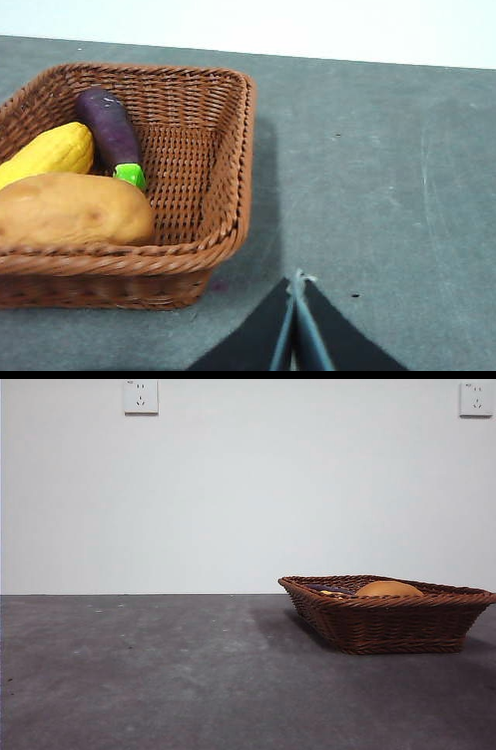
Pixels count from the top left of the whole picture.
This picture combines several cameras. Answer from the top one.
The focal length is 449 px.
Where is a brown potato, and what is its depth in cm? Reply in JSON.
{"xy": [65, 213], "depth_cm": 23.7}
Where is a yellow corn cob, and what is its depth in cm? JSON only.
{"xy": [41, 158], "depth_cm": 29.9}
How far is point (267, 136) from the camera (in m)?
0.478
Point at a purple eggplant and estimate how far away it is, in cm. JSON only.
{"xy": [111, 131], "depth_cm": 35.4}
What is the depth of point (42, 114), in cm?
37.8
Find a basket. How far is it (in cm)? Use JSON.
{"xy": [208, 162], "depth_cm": 40.0}
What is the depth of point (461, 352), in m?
0.264
